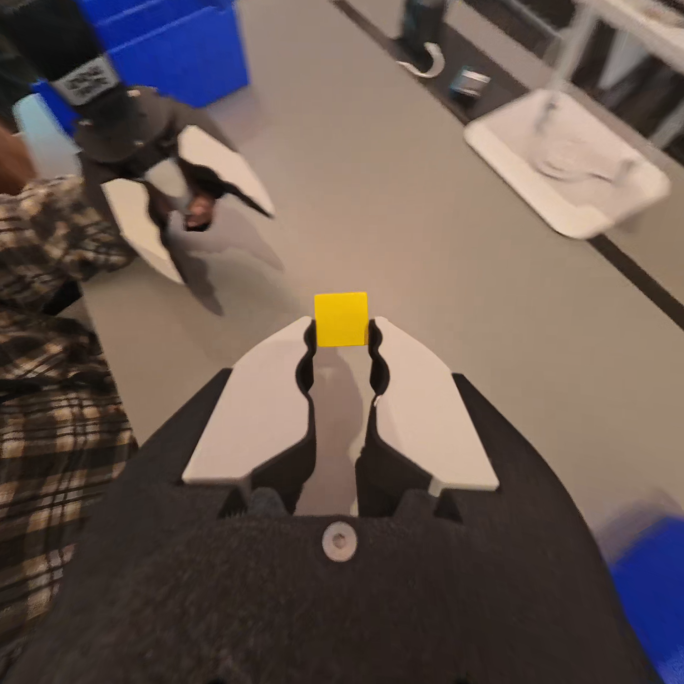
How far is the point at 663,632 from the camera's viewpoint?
0.186 meters

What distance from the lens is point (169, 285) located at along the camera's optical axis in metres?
0.377

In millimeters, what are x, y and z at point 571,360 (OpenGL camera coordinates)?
(253, -20, -316)

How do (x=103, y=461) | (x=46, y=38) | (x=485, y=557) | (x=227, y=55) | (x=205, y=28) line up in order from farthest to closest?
1. (x=227, y=55)
2. (x=205, y=28)
3. (x=103, y=461)
4. (x=46, y=38)
5. (x=485, y=557)

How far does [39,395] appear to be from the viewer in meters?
0.327

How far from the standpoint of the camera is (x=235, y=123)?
0.455 m

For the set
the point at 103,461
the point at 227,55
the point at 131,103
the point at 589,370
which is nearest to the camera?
the point at 131,103

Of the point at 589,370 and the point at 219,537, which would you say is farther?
the point at 589,370

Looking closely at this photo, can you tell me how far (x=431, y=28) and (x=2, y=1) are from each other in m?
0.530

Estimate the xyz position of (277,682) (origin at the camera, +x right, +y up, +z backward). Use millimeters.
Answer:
(-8, -42, -36)

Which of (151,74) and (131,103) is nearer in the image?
(131,103)

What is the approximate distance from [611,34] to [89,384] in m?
2.627

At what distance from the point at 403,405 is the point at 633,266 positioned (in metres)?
0.434

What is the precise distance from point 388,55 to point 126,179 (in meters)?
0.488

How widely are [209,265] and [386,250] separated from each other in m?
0.234

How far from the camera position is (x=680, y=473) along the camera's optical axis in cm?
27.9

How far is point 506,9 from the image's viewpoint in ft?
5.308

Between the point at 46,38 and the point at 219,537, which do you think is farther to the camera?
the point at 46,38

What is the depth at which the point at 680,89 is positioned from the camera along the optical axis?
80.9 centimetres

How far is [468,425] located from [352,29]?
28.00 inches

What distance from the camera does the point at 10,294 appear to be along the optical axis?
366mm

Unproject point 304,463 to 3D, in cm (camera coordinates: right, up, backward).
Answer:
(-0.9, -3.0, -7.2)

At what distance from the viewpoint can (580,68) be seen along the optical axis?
141.7cm
